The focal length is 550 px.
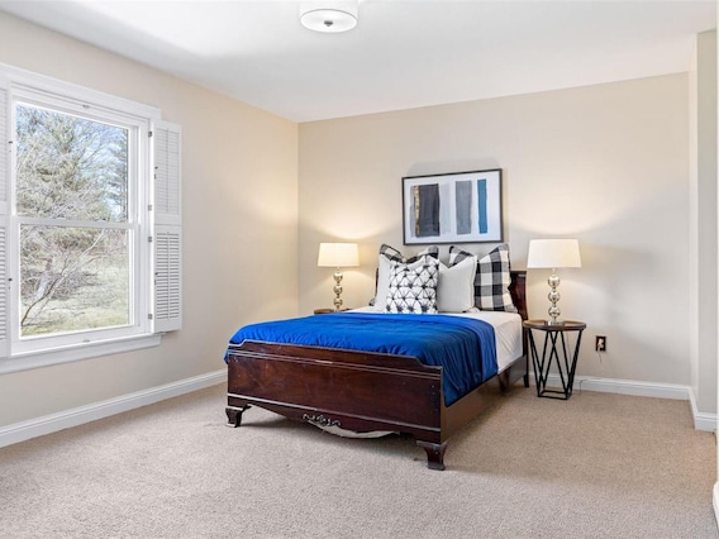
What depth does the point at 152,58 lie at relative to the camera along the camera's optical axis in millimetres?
3834

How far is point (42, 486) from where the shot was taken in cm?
253

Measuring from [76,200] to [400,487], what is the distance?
8.93 ft

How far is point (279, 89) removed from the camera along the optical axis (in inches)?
178

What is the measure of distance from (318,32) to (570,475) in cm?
282

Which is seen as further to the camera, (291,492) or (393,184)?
(393,184)

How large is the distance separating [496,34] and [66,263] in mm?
3096

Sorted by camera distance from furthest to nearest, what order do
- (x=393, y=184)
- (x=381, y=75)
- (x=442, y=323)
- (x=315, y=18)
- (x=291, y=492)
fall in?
1. (x=393, y=184)
2. (x=381, y=75)
3. (x=442, y=323)
4. (x=315, y=18)
5. (x=291, y=492)

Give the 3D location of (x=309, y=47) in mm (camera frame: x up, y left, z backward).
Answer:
(1467, 330, -3613)

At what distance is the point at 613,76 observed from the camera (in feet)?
13.8

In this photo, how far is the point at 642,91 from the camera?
421cm

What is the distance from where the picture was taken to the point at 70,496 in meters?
2.41

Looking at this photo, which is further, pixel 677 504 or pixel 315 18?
pixel 315 18

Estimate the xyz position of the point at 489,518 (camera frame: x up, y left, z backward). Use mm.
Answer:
(-1004, -524, -2209)

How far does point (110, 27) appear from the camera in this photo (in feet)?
10.9

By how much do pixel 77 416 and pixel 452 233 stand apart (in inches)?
127

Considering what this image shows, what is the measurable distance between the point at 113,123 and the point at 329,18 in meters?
1.82

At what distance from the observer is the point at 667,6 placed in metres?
3.07

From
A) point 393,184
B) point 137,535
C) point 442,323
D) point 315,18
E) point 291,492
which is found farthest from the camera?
point 393,184

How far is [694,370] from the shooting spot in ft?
12.4

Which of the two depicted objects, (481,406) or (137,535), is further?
(481,406)

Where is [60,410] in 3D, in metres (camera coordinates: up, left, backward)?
(-0.88, 1.87, -3.41)

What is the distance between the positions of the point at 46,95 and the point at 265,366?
2.12 m
